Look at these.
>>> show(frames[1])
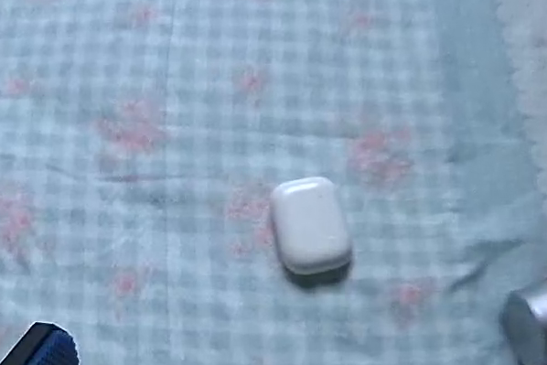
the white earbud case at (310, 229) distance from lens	335mm
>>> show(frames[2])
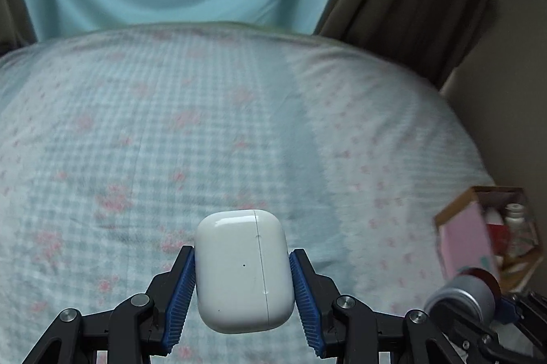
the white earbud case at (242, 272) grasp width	42mm
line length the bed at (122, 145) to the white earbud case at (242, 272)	290mm
